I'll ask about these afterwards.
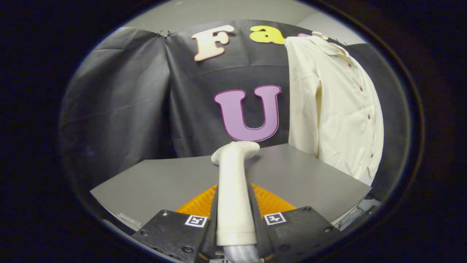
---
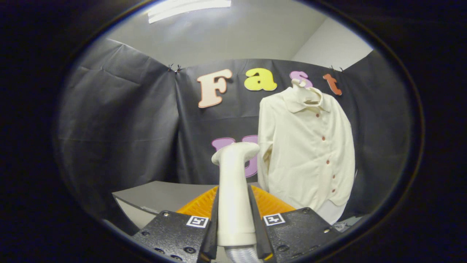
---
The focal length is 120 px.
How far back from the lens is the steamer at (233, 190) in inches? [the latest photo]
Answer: 4.3in.
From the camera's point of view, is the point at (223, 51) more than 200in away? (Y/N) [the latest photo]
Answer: N.
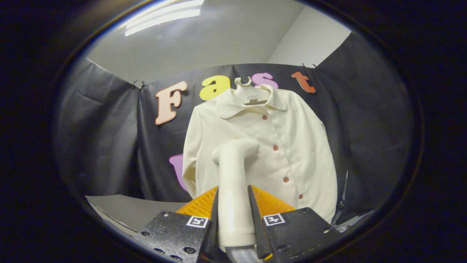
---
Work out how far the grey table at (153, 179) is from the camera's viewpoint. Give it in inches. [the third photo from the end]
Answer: 8.0in.
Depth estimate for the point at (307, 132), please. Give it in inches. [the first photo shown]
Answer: 9.6in.
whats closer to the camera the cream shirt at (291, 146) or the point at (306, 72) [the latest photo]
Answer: The cream shirt at (291, 146).
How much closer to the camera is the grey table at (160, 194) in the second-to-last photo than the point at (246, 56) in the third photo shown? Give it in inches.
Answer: 63.5in.
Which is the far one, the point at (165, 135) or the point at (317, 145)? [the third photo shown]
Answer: The point at (165, 135).
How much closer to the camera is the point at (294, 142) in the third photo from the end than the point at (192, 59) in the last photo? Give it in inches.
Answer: 54.1in.
